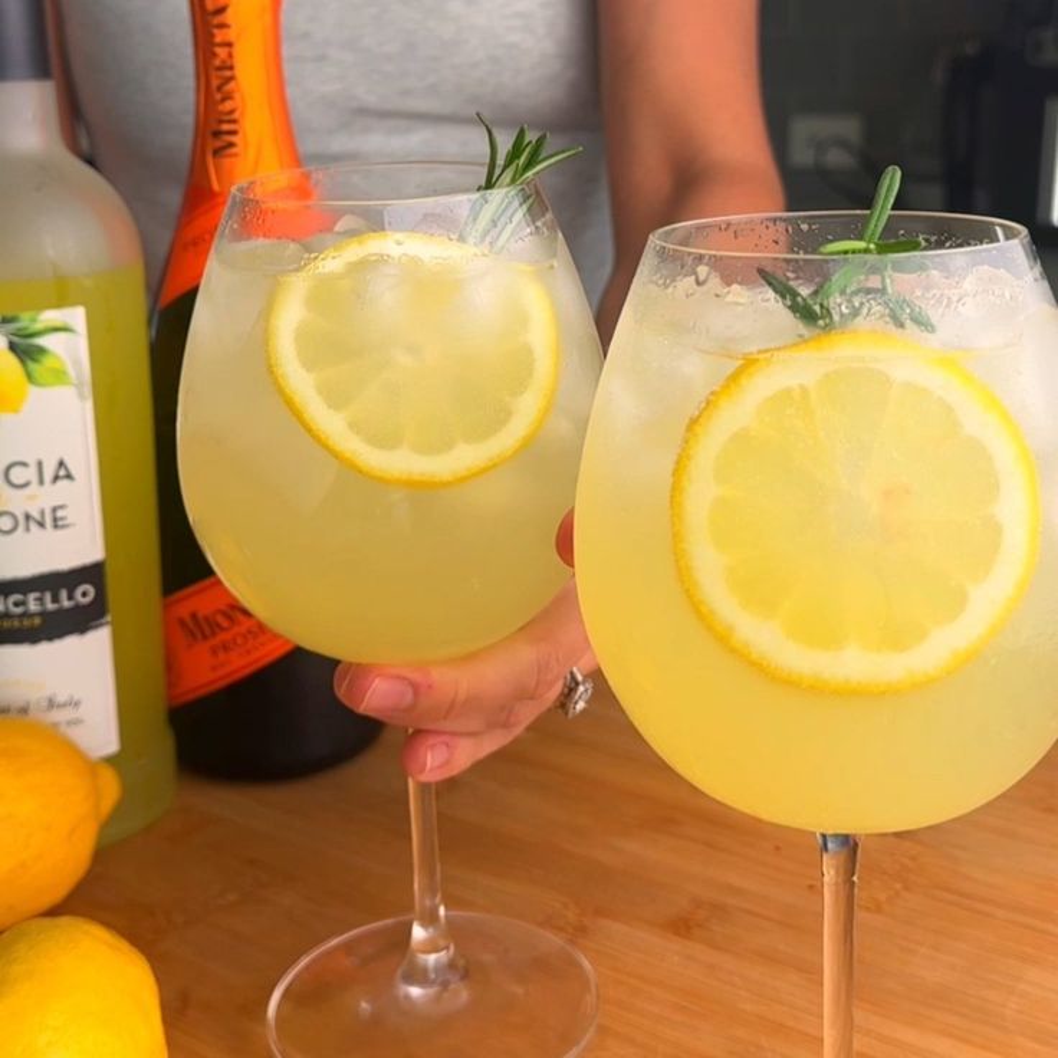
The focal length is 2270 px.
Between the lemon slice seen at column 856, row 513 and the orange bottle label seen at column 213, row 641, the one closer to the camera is the lemon slice.
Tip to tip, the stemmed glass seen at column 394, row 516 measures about 194 millimeters.
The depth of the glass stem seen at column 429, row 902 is 546 millimeters.
